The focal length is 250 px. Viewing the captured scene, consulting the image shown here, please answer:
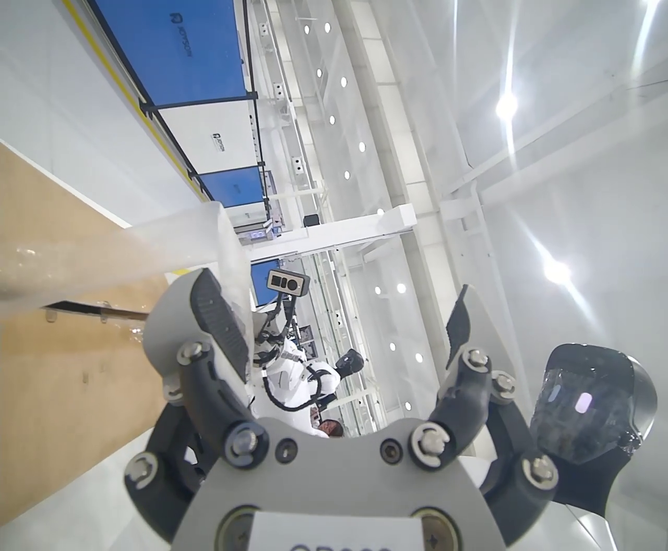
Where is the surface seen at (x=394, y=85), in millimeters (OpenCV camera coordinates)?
(1750, -6253, 7972)

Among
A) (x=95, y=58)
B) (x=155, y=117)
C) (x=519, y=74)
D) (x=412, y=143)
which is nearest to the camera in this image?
(x=95, y=58)

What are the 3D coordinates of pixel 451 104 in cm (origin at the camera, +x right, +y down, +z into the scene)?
(311.0, -484.2, 683.2)

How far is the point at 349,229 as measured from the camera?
26.127 ft

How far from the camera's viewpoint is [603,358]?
1.352 ft

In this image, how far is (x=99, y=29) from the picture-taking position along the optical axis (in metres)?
1.600

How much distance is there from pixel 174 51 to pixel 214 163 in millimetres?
1756

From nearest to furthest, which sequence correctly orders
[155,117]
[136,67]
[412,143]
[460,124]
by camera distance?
1. [136,67]
2. [155,117]
3. [460,124]
4. [412,143]

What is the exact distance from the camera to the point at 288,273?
1.372 feet

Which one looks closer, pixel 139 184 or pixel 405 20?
pixel 139 184

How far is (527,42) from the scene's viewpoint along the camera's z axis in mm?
4546

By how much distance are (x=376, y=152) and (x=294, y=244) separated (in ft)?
14.003

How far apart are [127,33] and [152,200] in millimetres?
1305

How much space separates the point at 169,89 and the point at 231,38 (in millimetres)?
817

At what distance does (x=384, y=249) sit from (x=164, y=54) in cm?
842.5

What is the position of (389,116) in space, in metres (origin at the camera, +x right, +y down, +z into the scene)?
(1.552, -5.152, 7.901)

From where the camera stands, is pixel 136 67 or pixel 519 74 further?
pixel 519 74

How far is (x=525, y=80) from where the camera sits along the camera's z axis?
189.84 inches

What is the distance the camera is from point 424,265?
8023 mm

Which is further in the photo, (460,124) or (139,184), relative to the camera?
(460,124)

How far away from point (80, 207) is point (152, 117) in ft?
10.979

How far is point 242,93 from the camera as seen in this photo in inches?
100.54

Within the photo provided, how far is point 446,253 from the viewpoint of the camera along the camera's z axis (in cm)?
815.3
